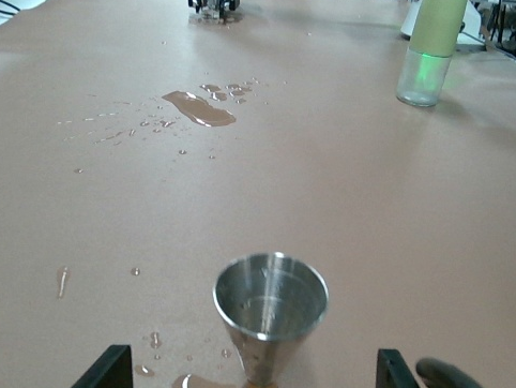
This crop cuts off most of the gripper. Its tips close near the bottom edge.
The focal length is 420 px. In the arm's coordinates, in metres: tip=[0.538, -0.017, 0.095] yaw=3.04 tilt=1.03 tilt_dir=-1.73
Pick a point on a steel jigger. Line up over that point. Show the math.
Steel jigger: pixel (266, 352)
Spot straight below the gripper: (254, 369)
Gap right in the image ≈ 0.004 m
Gap up in the image ≈ 0.003 m
Image right, in the arm's axes = (cos(yaw), sin(yaw)) = (cos(3.04), sin(3.04)) = (-0.995, 0.101)
Image up, in the arm's axes = (-sin(yaw), cos(yaw)) = (-0.101, -0.995)
Move = gap right * image right + gap up * image up = 0.004 * (-0.995, 0.101) + 0.003 * (-0.101, -0.995) = (-0.004, -0.003) m
Goal = tip + move = (0.538, -0.017) + (-0.004, -0.003) = (0.534, -0.020) m
Length of the move = sqrt((-0.004)^2 + (-0.003)^2) = 0.005 m
Lined up to begin with (within 0.02 m)? 0.005 < 0.02, so yes
